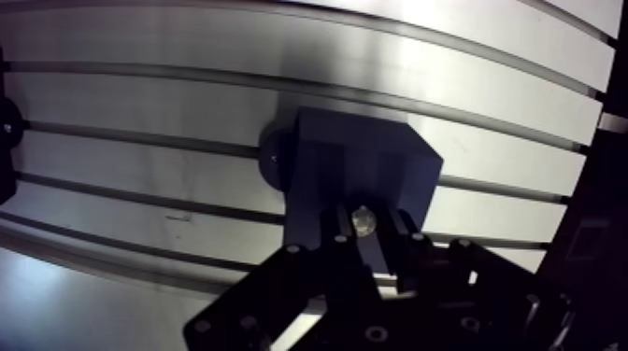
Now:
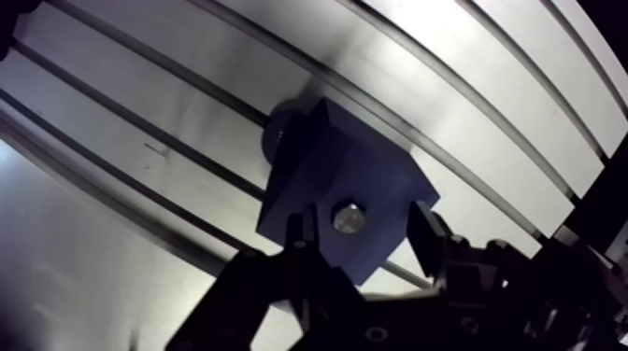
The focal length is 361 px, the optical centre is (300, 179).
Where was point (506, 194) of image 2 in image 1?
[528, 121]
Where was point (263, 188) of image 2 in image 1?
[282, 213]
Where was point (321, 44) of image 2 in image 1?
[275, 60]
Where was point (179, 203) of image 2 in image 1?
[219, 256]
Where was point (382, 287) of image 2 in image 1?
hidden
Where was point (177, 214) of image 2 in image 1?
[222, 267]
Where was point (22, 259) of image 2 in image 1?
out of view
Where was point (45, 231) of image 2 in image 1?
[116, 325]
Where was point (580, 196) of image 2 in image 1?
[606, 89]
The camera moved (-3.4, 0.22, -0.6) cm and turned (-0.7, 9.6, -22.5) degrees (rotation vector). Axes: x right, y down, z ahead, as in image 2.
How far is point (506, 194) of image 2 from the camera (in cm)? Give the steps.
Match in image 1: (528, 121)
Lens distortion: too large to triangulate
Depth by eye ≈ 26.2 cm
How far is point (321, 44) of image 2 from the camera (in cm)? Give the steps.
Match in image 1: (275, 60)
Lens distortion: too large to triangulate
Depth by eye ≈ 22.1 cm
